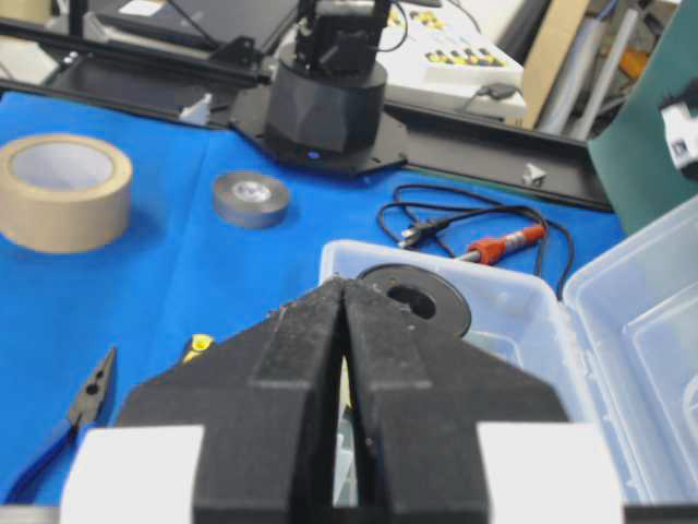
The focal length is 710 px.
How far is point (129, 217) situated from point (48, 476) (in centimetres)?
26.1

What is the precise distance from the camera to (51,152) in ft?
1.930

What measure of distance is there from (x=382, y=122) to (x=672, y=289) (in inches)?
16.03

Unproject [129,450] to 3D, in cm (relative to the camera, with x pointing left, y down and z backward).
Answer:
(2.5, 2.1, -8.2)

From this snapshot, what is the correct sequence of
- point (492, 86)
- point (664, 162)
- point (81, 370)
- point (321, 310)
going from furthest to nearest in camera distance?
point (492, 86) → point (664, 162) → point (81, 370) → point (321, 310)

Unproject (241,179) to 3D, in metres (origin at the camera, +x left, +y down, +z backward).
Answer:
(0.095, -0.085, -0.652)

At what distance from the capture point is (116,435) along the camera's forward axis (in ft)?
0.275

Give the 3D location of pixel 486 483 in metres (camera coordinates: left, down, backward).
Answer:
(-0.016, 0.023, -0.079)

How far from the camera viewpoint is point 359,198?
698 millimetres

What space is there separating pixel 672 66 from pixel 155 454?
2.150ft

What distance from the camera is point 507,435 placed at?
0.276 feet

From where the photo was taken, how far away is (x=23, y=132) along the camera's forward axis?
69.2 cm

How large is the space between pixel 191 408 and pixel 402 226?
59.1 centimetres

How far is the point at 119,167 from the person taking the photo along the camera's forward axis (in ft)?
1.922

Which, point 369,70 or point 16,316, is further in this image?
point 369,70

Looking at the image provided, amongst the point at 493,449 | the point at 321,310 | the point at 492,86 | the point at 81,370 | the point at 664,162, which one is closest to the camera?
the point at 493,449

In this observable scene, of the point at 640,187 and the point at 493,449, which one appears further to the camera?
the point at 640,187

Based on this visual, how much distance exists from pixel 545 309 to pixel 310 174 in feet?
1.034

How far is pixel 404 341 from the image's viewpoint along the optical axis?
0.383 ft

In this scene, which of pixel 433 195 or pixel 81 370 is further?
pixel 433 195

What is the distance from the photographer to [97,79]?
82.7 centimetres

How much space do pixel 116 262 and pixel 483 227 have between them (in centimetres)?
34.3

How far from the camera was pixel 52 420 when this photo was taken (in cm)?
44.2
